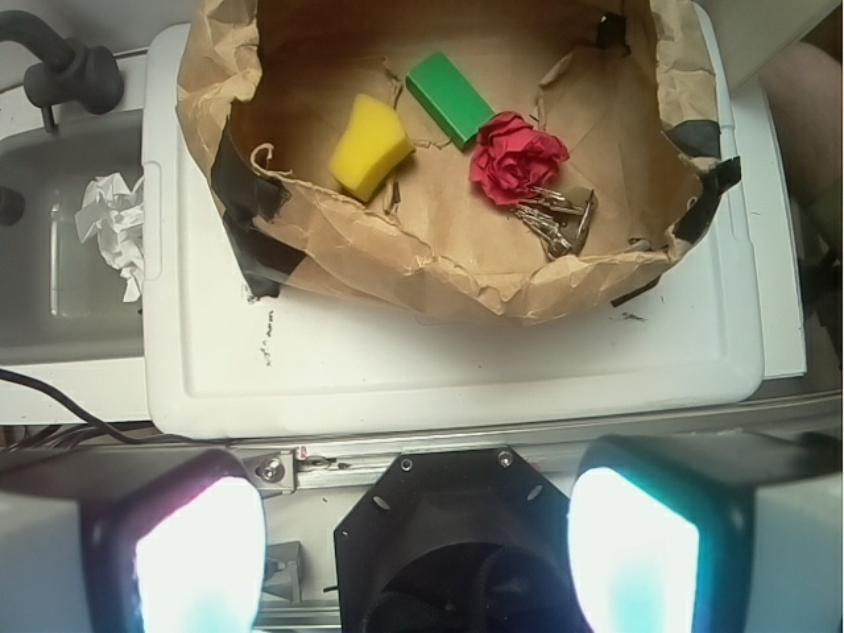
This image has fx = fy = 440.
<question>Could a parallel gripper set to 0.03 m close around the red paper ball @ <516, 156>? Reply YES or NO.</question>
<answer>NO.</answer>
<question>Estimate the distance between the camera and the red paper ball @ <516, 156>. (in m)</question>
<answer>0.254 m.</answer>
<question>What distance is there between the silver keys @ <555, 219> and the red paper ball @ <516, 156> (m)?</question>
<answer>0.055 m.</answer>
